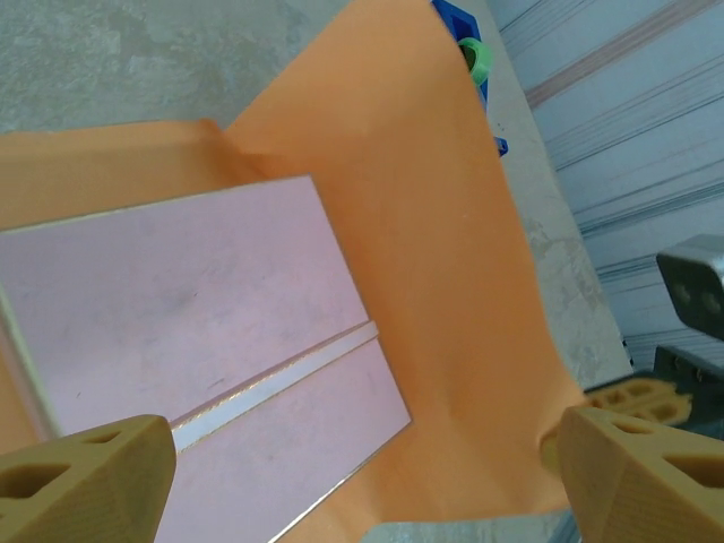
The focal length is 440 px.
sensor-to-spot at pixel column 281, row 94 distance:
24.4 centimetres
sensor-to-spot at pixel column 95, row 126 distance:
24.0 centimetres
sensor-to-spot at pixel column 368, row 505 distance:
28.5 centimetres
